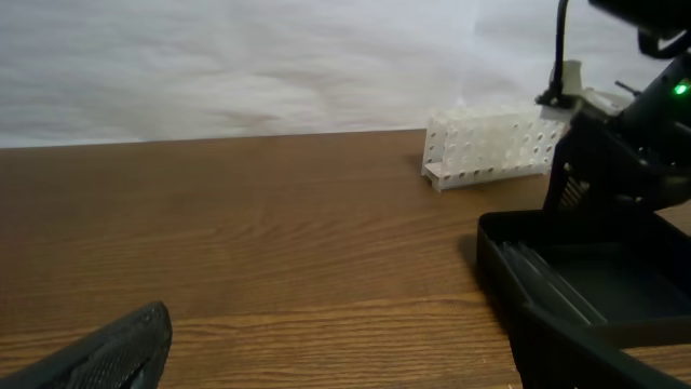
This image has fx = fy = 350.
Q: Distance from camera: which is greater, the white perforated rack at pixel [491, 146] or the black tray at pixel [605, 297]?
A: The white perforated rack.
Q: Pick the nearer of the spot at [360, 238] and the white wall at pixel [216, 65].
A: The spot at [360, 238].
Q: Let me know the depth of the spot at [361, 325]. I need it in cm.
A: 29 centimeters.
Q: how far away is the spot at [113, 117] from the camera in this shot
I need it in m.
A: 0.58 meters.
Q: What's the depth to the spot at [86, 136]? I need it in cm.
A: 60 centimeters.
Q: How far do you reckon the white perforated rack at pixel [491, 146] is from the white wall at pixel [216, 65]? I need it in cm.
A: 43 centimeters.
